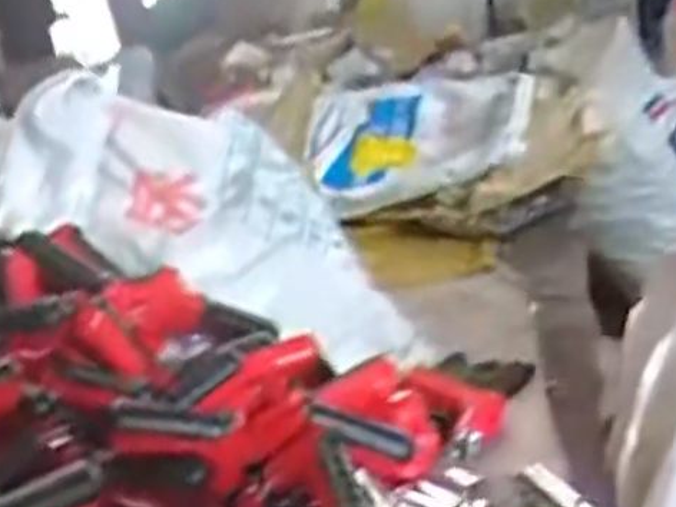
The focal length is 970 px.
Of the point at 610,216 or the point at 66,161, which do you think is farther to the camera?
the point at 610,216

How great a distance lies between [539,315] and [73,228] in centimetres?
56.7

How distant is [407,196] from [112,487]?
99.9 centimetres

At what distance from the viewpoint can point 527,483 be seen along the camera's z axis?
0.79 meters

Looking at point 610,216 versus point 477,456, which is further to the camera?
point 610,216

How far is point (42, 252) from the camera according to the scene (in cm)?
95.9

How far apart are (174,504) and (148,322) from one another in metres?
0.24

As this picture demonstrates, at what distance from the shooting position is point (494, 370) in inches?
39.96

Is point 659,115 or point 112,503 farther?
point 659,115

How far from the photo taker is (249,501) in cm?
77.9

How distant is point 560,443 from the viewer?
0.93m

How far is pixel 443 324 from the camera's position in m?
1.24

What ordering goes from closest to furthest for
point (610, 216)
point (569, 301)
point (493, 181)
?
point (569, 301), point (493, 181), point (610, 216)

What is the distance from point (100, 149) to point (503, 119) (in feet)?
2.33

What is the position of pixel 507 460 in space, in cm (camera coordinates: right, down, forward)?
(15.4, 18.8, 89.2)

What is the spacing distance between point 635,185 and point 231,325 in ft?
4.34

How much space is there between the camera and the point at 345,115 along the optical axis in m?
1.84

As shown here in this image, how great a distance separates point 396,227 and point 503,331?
1.727 ft

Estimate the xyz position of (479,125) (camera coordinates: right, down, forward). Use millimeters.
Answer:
(268, -244, 1861)

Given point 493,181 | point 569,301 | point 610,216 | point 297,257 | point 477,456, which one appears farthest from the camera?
point 610,216

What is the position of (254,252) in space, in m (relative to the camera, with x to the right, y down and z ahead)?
(-0.093, -0.001, 1.081)

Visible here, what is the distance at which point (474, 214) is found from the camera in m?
1.69

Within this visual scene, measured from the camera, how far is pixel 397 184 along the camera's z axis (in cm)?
169.2
